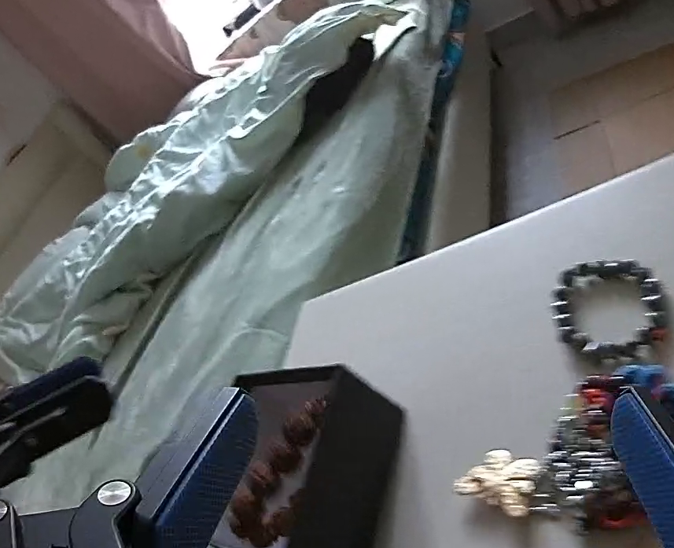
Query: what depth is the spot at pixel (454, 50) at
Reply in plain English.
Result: It's 1.053 metres away.
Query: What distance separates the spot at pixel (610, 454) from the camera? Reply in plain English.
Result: About 0.161 metres.
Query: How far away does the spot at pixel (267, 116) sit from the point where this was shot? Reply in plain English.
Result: About 0.770 metres.
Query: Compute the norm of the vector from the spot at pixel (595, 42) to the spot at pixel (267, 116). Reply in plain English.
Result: Around 1.073 metres, point to point.
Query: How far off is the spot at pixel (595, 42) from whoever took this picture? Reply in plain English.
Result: 1.192 metres from the camera.
